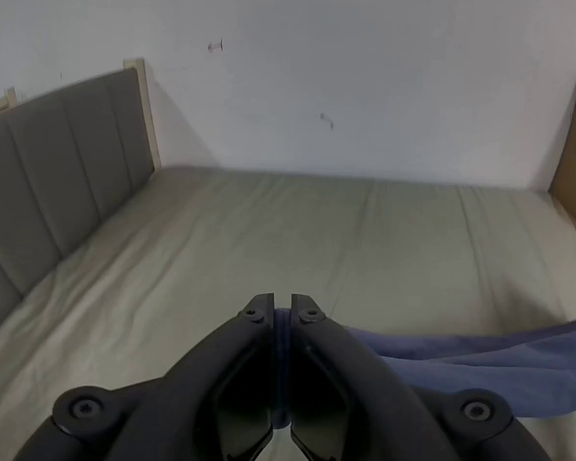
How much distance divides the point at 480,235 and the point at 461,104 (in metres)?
0.392

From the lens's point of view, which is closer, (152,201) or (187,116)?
(152,201)

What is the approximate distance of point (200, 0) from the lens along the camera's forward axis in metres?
0.566

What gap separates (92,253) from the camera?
54.0cm

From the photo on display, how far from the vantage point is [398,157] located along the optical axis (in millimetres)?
795

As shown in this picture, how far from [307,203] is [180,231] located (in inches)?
12.72

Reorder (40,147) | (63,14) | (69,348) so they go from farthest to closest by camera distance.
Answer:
(63,14)
(40,147)
(69,348)

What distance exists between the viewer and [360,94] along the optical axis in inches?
27.32

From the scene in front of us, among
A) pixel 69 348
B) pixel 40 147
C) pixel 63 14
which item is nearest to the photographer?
pixel 69 348

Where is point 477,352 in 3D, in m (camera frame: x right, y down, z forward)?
(0.293, 0.207, 0.348)

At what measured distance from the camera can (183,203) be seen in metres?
0.708

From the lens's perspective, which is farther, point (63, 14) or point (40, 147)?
point (63, 14)

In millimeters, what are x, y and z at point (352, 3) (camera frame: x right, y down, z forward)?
(176, -579, 535)

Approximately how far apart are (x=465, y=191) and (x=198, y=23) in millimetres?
969

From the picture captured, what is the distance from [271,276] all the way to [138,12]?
0.877 meters

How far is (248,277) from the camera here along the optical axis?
1.684 feet

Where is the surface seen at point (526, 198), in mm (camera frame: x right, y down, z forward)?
(817, -66, 715)

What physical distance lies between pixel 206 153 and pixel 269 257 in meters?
0.509

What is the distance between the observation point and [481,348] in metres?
0.354

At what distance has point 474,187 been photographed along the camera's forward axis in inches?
30.55

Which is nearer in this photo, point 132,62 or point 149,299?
point 149,299

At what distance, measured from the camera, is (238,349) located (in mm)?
77

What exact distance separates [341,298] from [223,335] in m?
0.414
